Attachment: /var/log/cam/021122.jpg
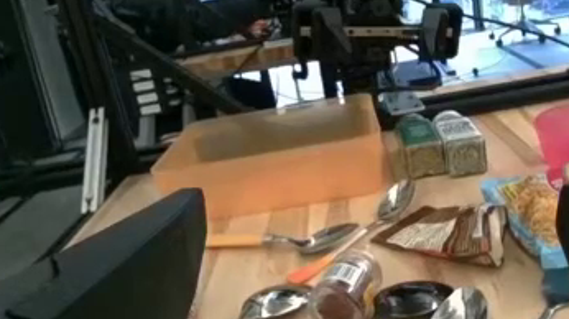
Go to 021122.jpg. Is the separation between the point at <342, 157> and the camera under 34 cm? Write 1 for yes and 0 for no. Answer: 0
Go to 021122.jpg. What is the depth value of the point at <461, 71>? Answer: 416.1 cm
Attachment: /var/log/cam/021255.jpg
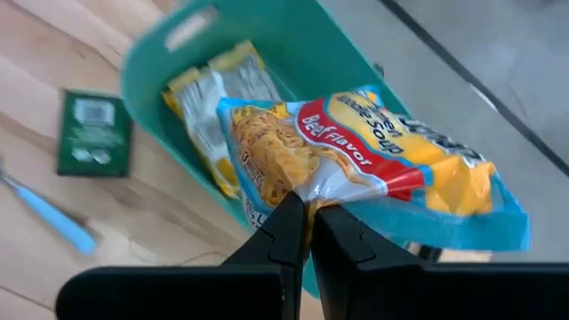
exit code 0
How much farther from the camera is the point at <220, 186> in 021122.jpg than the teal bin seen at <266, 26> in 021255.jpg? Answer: 28.7 cm
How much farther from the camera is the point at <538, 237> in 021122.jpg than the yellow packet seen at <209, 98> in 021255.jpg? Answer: 8.5 cm
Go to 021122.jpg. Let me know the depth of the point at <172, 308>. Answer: 9.4 cm
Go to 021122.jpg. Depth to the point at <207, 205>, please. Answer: 60.1 cm
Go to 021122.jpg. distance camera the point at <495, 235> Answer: 40.0 cm
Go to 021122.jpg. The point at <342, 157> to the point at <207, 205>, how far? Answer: 15.7 cm
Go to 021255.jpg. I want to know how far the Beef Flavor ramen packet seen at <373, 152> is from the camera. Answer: 11.2 cm
